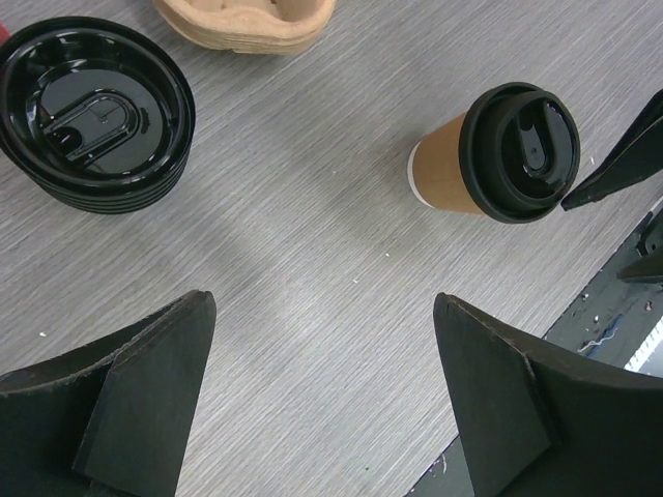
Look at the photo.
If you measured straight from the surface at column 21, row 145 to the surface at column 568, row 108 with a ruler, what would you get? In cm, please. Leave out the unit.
43.7

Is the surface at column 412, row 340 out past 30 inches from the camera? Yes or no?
no

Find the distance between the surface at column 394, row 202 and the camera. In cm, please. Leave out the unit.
32.8

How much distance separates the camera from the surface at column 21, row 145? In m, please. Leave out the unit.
0.181

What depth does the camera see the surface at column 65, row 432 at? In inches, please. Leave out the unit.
2.6

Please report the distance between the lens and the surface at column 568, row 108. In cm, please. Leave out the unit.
39.4

